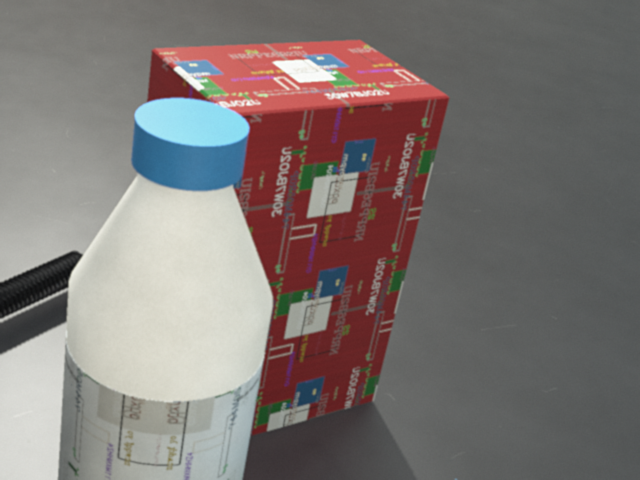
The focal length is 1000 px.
Taking depth into account, the bottle located at (168, 312) and the spot at pixel (352, 203) are 5.4 inches apart.
Between the spot at pixel (204, 386) and the spot at pixel (410, 219), the one closer to the camera is the spot at pixel (204, 386).
Going straight from the spot at pixel (290, 338) to the spot at pixel (276, 130) covers 3.8 inches.
The bottle located at (168, 312) lies at roughly 10.4 inches from the camera.
The spot at pixel (352, 203) lies at roughly 15.2 inches from the camera.
The distance from the camera to the spot at pixel (604, 98) is 35.3 inches.
